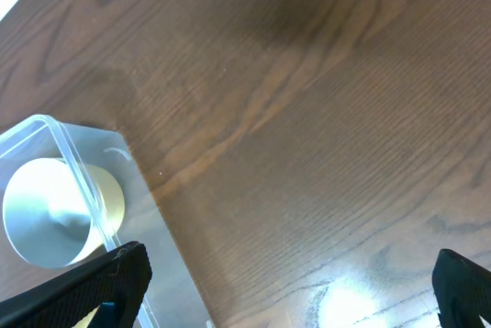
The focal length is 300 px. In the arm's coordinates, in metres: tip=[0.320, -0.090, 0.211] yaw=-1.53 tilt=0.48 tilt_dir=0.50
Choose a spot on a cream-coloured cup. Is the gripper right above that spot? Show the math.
Cream-coloured cup: at (52, 231)
Going straight down, the gripper lands at: (335, 194)
Error right in the picture ≈ -0.333 m
Error up in the picture ≈ -0.052 m
Picture right, in the arm's axes = (cos(yaw), sin(yaw)) = (cos(-1.53), sin(-1.53)) = (0.041, -0.999)
Picture up, in the arm's axes = (-sin(yaw), cos(yaw)) = (0.999, 0.041)
Move = error right × picture right + error up × picture up = -0.333 × (0.041, -0.999) + (-0.052) × (0.999, 0.041) = (-0.066, 0.331) m
Goal = tip + move = (0.320, -0.090) + (-0.066, 0.331) = (0.254, 0.241) m
Distance to move = √((-0.066)² + 0.331²) = 0.338 m
Lined up (within 0.02 m)? 0.338 ≥ 0.02, so no
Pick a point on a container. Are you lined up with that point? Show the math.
Container: at (42, 138)
Going straight down, the gripper lands at: (335, 194)
Error right in the picture ≈ -0.293 m
Error up in the picture ≈ 0.056 m
Picture right, in the arm's axes = (cos(yaw), sin(yaw)) = (cos(-1.53), sin(-1.53)) = (0.041, -0.999)
Picture up, in the arm's axes = (-sin(yaw), cos(yaw)) = (0.999, 0.041)
Move = error right × picture right + error up × picture up = -0.293 × (0.041, -0.999) + 0.056 × (0.999, 0.041) = (0.044, 0.295) m
Goal = tip + move = (0.320, -0.090) + (0.044, 0.295) = (0.364, 0.205) m
Distance to move = √(0.044² + 0.295²) = 0.298 m
Lined up (within 0.02 m)? 0.298 ≥ 0.02, so no
